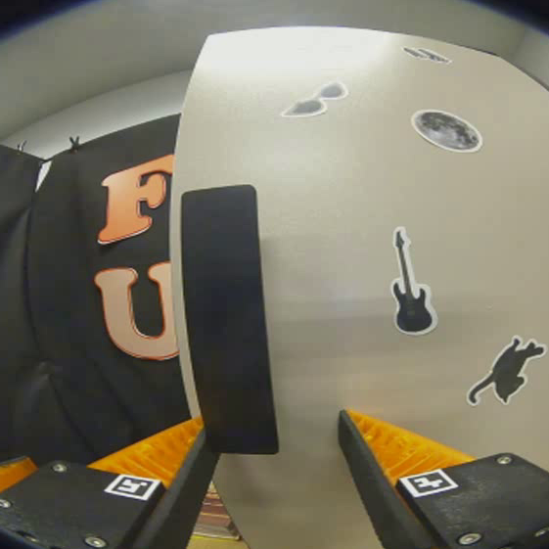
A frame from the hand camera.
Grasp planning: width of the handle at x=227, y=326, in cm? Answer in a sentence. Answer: Width-wise, the handle at x=227, y=326 comes in at 3 centimetres.
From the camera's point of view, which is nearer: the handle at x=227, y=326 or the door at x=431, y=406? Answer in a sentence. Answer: Of the handle at x=227, y=326 and the door at x=431, y=406, the shallower in depth is the handle.
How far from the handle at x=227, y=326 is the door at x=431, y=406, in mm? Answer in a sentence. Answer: The estimated distance from the handle at x=227, y=326 to the door at x=431, y=406 is 117 millimetres.
